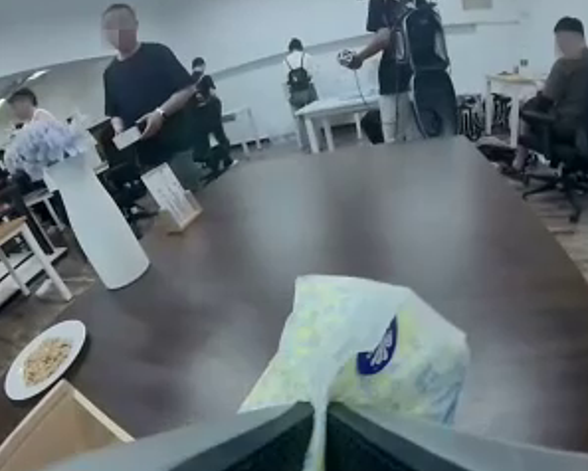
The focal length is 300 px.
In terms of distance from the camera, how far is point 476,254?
0.34 meters

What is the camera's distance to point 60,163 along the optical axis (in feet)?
1.32

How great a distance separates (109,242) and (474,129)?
3922 millimetres

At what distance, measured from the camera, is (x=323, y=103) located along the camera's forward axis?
2358mm

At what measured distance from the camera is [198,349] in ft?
1.07

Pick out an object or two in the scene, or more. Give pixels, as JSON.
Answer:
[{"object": "tissue pack", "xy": [363, 351]}]

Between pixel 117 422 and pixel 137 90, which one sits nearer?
pixel 117 422

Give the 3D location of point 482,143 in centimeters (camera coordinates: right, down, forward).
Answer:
(215.2, -110.9, 303.6)

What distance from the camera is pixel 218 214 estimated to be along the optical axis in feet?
2.28

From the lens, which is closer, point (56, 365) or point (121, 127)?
point (56, 365)

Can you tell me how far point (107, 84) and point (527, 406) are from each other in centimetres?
212.7

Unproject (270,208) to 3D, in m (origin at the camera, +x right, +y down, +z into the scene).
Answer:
(-0.051, -0.058, 0.644)

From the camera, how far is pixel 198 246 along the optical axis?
22.42 inches

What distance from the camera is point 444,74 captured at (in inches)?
57.05

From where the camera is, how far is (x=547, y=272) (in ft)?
0.91

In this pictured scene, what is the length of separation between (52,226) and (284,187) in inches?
210.04

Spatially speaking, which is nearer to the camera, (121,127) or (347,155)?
(347,155)

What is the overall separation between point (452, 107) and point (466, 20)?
3837 millimetres
